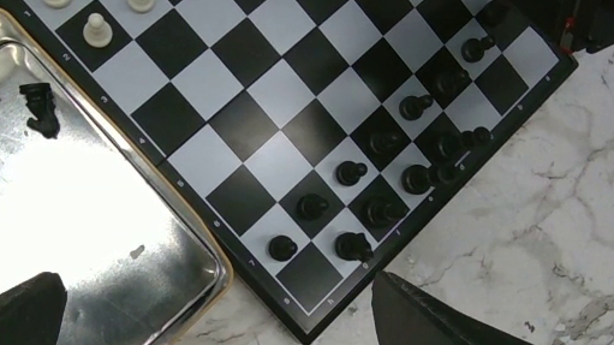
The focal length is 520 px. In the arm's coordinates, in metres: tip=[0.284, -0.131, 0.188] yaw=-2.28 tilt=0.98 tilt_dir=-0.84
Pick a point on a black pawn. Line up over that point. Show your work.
Black pawn: pixel (280, 244)
Spot straight below the gripper: (170, 274)
Gap right in the image ≈ 0.063 m
Gap up in the image ≈ 0.019 m
Image right, in the arm's axes = (cos(yaw), sin(yaw)) = (cos(-2.28), sin(-2.28)) = (-0.651, -0.759)
Image up, in the arm's axes = (-sin(yaw), cos(yaw)) = (0.759, -0.651)
Move = gap right × image right + gap up × image up = 0.063 × (-0.651, -0.759) + 0.019 × (0.759, -0.651) = (-0.027, -0.060) m
Goal = tip + move = (0.284, -0.131) + (-0.027, -0.060) = (0.257, -0.191) m
Length of the move = √((-0.027)² + (-0.060)²) = 0.066 m
Lined up before the move (within 0.02 m)? 0.066 ≥ 0.02, so no
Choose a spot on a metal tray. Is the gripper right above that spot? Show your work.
Metal tray: pixel (76, 212)
Spot straight below the gripper: (170, 274)
Gap right in the image ≈ -0.055 m
Gap up in the image ≈ 0.037 m
Image right, in the arm's axes = (cos(yaw), sin(yaw)) = (cos(-2.28), sin(-2.28)) = (-0.651, -0.759)
Image up, in the arm's axes = (-sin(yaw), cos(yaw)) = (0.759, -0.651)
Move = gap right × image right + gap up × image up = -0.055 × (-0.651, -0.759) + 0.037 × (0.759, -0.651) = (0.064, 0.018) m
Goal = tip + move = (0.284, -0.131) + (0.064, 0.018) = (0.348, -0.113) m
Length of the move = √(0.064² + 0.018²) = 0.066 m
Lined up (within 0.02 m)? 0.066 ≥ 0.02, so no
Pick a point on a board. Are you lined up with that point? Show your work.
Board: pixel (249, 79)
Spot straight below the gripper: (170, 274)
Gap right in the image ≈ 0.044 m
Gap up in the image ≈ 0.118 m
Image right, in the arm's axes = (cos(yaw), sin(yaw)) = (cos(-2.28), sin(-2.28)) = (-0.651, -0.759)
Image up, in the arm's axes = (-sin(yaw), cos(yaw)) = (0.759, -0.651)
Move = gap right × image right + gap up × image up = 0.044 × (-0.651, -0.759) + 0.118 × (0.759, -0.651) = (0.061, -0.110) m
Goal = tip + move = (0.284, -0.131) + (0.061, -0.110) = (0.345, -0.241) m
Length of the move = √(0.061² + (-0.110)²) = 0.126 m
Lined up (within 0.02 m)? 0.126 ≥ 0.02, so no
